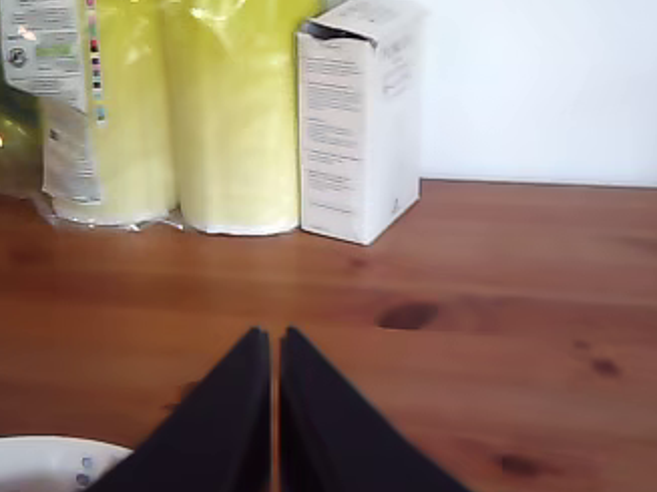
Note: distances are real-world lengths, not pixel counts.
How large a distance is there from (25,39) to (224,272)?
20.6 cm

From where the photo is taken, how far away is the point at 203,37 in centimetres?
58.9

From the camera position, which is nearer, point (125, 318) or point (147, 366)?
point (147, 366)

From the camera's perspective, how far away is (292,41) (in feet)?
1.985

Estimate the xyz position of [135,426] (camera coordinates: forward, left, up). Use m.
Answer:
(0.459, 0.097, -0.090)

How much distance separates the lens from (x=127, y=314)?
558mm

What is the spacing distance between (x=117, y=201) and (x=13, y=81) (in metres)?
0.114

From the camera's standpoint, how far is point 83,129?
61.5 centimetres

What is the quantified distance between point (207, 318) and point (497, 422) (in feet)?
0.603

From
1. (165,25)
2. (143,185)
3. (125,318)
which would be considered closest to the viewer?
(125,318)

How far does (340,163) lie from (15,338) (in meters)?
0.240

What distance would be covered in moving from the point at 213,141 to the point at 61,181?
0.122 meters

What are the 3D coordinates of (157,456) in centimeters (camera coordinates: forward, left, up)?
(9.3, 1.7, -2.1)

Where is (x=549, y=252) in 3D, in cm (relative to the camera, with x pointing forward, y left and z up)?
(62.5, -14.7, -0.3)

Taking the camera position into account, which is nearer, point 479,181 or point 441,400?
point 441,400

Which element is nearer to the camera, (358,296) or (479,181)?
(358,296)

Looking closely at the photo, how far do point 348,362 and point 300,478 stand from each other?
40.4 cm

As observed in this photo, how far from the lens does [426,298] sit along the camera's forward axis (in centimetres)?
57.3

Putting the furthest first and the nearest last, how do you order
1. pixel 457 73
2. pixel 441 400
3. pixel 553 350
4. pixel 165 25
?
pixel 457 73 > pixel 165 25 > pixel 553 350 > pixel 441 400

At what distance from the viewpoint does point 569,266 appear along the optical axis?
0.607 meters

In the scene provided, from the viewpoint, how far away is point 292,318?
1.809 ft

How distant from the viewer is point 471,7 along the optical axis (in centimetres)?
67.6

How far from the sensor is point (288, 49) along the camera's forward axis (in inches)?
23.81
